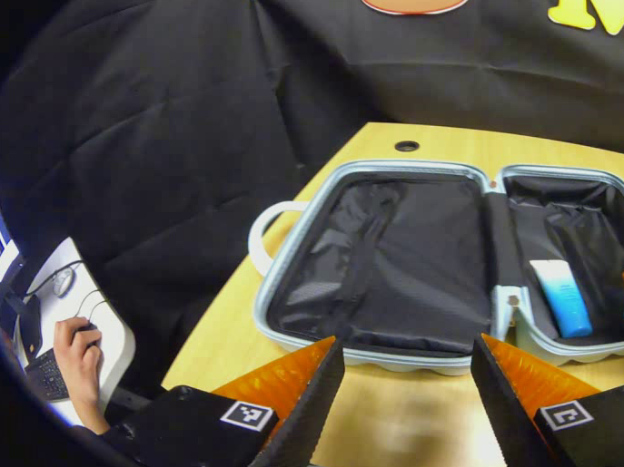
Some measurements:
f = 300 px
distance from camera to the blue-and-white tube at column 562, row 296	0.206 metres
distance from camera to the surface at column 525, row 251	0.279 metres
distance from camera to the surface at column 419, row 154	0.536 metres
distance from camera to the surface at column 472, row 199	0.327 metres
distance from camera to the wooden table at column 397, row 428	0.189 metres
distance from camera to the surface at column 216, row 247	0.862 metres
